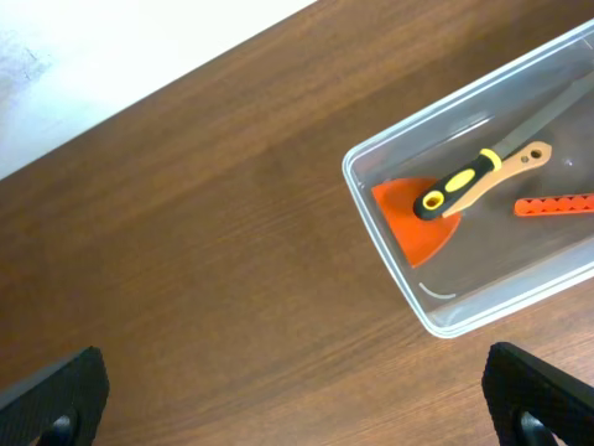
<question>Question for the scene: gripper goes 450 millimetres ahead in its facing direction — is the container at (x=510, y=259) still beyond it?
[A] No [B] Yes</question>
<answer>[A]</answer>
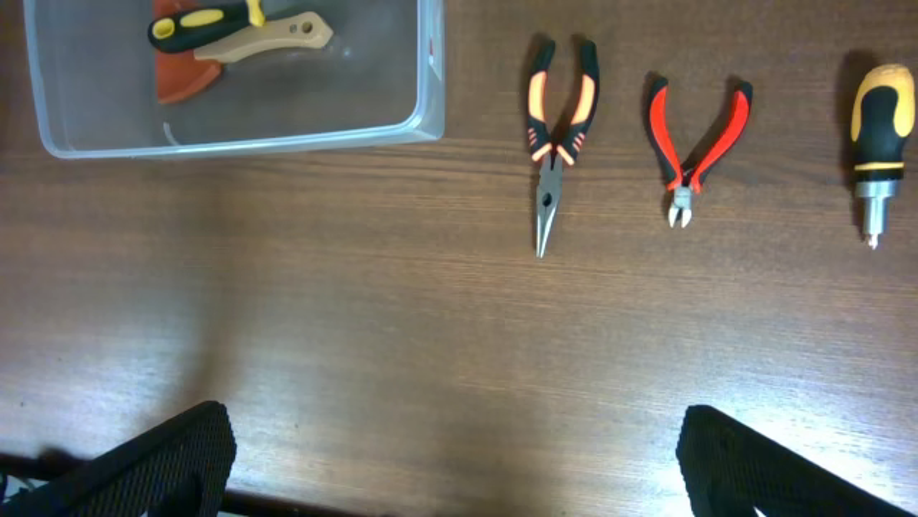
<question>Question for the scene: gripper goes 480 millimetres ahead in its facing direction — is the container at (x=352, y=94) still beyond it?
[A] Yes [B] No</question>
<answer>[B]</answer>
